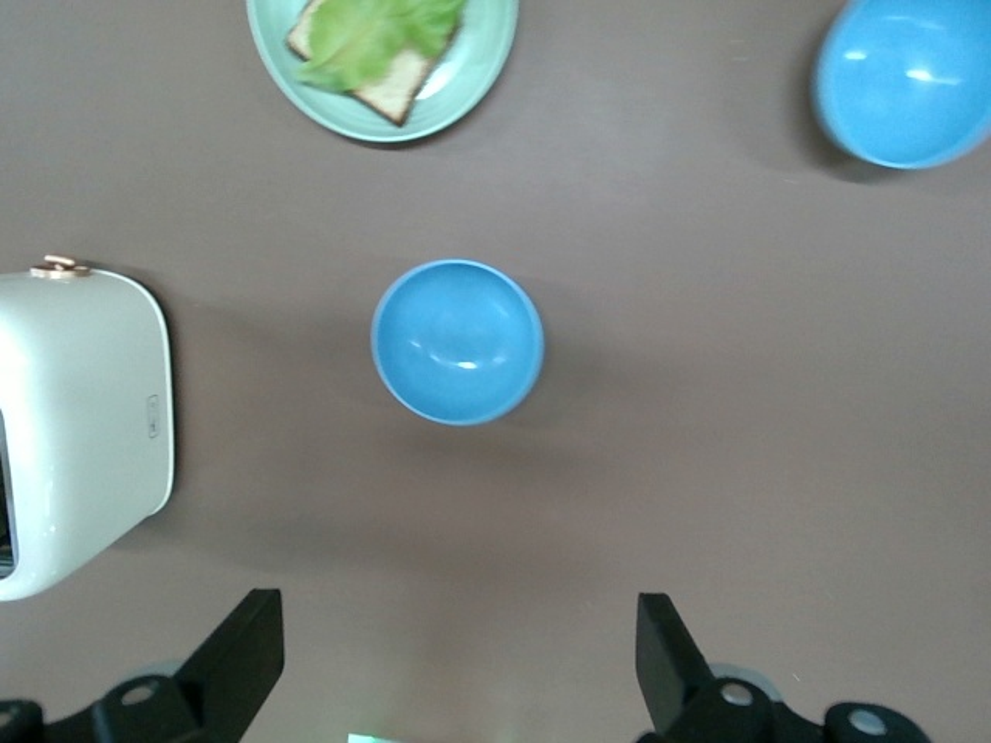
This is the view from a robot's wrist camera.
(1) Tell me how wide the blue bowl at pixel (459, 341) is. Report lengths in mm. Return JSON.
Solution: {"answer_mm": 139}
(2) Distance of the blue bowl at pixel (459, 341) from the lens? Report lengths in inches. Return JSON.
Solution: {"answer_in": 20.8}
